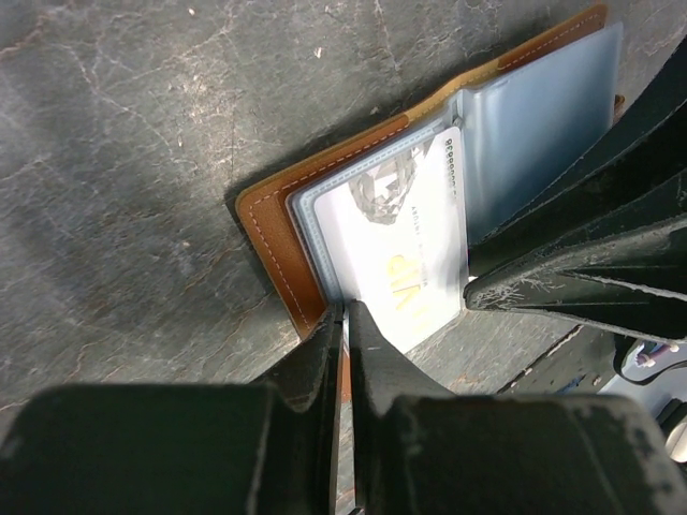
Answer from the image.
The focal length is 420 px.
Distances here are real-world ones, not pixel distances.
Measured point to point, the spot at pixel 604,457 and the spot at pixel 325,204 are 10.0 cm apart.
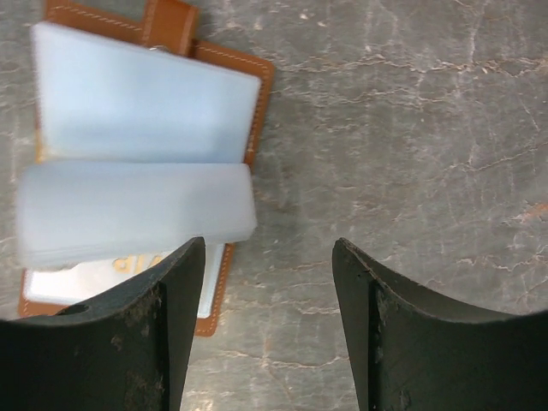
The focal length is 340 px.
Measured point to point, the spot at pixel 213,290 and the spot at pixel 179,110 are 10.2 cm apart.
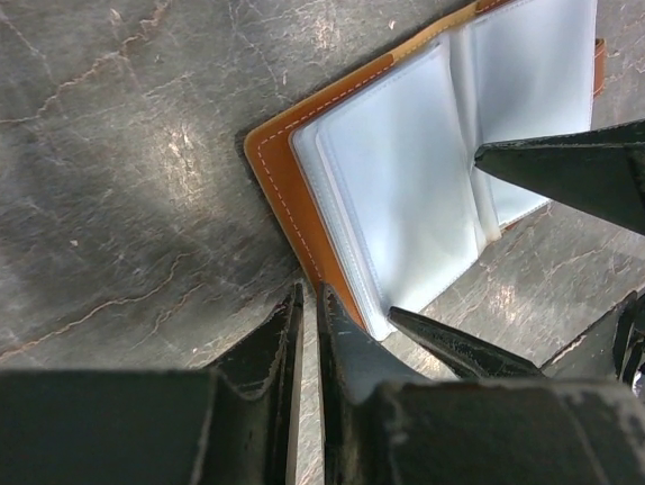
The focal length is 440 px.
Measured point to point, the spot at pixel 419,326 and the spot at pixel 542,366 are 18.9 cm apart.
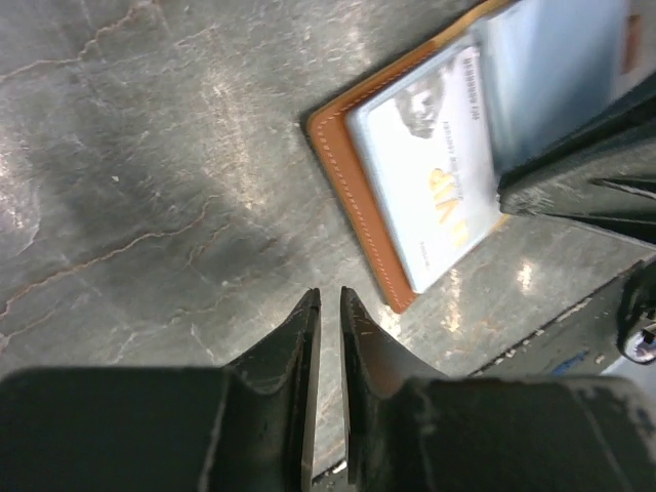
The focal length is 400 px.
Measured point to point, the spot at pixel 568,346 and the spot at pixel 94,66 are 36.1 cm apart.
